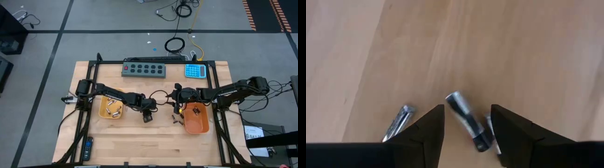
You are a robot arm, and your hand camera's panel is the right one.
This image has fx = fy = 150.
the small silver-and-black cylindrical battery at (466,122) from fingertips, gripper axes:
0.003 m to the left, then 0.007 m down, then 0.002 m back
